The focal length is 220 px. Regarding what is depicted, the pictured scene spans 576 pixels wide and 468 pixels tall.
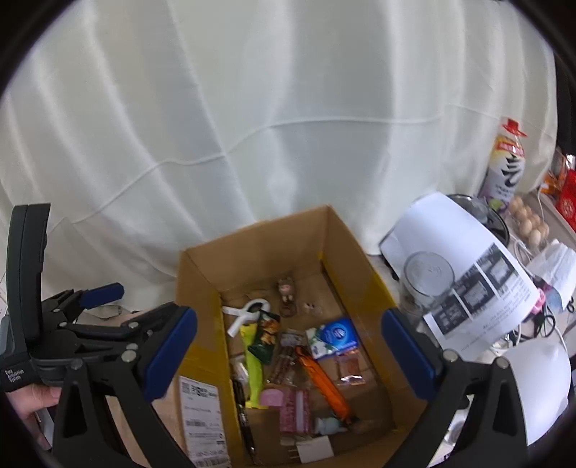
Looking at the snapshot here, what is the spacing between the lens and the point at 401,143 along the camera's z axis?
0.255m

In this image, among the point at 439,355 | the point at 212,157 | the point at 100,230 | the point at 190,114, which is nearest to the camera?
the point at 439,355

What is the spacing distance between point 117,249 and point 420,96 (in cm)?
54.9

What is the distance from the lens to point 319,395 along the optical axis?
26.5 cm

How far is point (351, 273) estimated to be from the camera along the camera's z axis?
0.284 metres

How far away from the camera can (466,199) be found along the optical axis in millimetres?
337

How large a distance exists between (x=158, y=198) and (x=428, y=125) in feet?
1.371

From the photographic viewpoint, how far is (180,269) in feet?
0.938

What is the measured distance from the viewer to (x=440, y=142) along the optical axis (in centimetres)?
26.9

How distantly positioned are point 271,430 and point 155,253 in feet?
1.178

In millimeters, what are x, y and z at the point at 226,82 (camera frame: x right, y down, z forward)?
(-71, -184, 194)

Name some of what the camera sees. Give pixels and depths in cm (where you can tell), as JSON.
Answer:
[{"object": "blue tissue pack", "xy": [335, 337], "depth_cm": 30.5}, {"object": "white rounded appliance", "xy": [540, 382]}, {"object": "orange packet", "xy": [322, 378], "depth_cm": 27.6}, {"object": "green snack bag", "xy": [265, 337], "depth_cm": 32.2}, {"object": "white curtain", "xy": [252, 126], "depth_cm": 24.7}, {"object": "drink bottle", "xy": [506, 166]}]

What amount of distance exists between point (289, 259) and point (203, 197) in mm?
173

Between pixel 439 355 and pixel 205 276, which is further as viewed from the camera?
pixel 205 276

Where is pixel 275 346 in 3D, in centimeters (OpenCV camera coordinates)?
(-2.2, 16.4, 33.2)

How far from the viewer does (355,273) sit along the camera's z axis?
27.2 centimetres

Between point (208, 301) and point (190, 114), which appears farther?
point (208, 301)

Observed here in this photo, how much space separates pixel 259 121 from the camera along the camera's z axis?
0.245m
